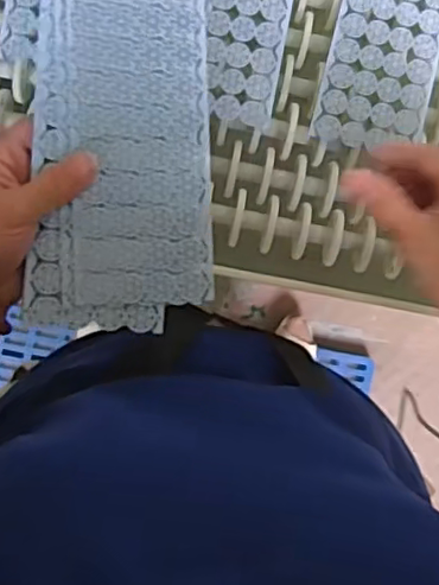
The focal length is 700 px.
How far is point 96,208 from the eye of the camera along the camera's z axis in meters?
0.417

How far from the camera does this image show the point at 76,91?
0.410 m

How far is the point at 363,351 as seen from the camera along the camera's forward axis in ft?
4.933

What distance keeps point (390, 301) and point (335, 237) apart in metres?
0.067

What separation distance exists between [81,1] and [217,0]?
4.90 inches

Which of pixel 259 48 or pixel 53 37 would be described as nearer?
pixel 53 37

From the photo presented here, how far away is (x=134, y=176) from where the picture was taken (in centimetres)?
41.5

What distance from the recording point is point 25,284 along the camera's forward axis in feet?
1.389

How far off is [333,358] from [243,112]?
42.32 inches

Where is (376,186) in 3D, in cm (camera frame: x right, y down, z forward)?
(9.3, -6.3, 40.3)

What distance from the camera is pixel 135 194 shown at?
0.416m

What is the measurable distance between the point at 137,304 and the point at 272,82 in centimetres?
19.2

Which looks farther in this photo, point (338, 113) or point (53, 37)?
point (338, 113)

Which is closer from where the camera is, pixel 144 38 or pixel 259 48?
pixel 144 38

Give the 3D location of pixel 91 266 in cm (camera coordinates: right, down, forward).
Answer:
(-7.4, -1.7, 42.1)

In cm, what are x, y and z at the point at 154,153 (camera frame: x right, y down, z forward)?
(-3.8, -8.3, 41.4)

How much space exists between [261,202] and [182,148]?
11.1 centimetres

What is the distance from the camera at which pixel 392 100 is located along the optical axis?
49.6 cm

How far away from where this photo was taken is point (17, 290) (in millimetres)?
428

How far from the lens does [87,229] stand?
0.418 metres

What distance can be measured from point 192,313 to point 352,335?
1017 mm
